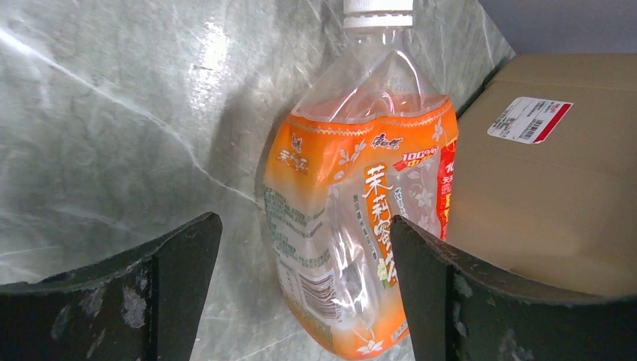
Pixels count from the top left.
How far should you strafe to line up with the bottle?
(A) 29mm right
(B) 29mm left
(A)
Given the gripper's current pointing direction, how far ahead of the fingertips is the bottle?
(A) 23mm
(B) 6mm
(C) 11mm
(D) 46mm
(A)
